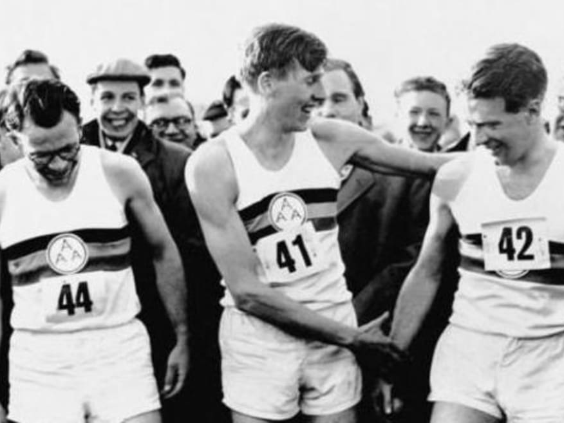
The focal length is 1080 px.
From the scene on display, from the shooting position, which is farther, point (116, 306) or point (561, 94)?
point (561, 94)

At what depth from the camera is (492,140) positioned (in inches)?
173

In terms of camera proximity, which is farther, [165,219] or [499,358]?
[165,219]

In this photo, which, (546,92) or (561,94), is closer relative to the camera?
(546,92)

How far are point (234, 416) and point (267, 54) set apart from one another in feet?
5.31

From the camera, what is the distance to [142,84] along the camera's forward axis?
6.38 m

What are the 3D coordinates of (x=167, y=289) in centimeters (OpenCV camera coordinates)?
(-52, 36, 493)

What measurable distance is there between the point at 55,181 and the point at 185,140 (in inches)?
124

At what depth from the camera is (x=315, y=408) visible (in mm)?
4783

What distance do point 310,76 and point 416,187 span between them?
1.19 meters

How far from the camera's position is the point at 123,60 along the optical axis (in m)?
6.38

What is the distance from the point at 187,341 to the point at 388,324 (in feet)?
3.57

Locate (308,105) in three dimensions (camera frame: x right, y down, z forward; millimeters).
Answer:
(118, -469, 4753)

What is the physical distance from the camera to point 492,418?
14.7 feet

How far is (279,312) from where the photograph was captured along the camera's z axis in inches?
183

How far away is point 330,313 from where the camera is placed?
481 centimetres

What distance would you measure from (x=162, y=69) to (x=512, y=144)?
4.99 meters

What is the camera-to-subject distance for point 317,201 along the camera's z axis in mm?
4752

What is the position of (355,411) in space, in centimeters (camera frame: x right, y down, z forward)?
(33, 90, 484)

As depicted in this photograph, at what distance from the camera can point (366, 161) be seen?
4927mm

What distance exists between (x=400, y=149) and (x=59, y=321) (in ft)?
5.58
